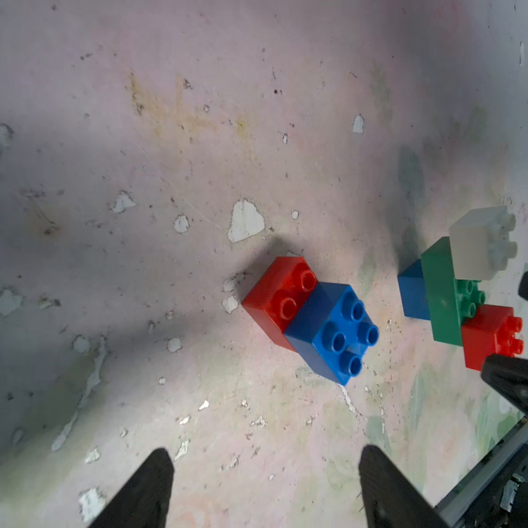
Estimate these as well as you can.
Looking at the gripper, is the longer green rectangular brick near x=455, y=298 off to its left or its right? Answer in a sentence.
The longer green rectangular brick near x=455, y=298 is positioned to the gripper's right.
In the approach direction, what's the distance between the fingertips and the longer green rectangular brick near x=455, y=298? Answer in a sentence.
Projected onto the approach axis, the distance from the fingertips to the longer green rectangular brick near x=455, y=298 comes to 4.0 in.
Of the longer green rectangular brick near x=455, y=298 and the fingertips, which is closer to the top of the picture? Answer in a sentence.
The longer green rectangular brick near x=455, y=298 is closer to the top edge than the fingertips.
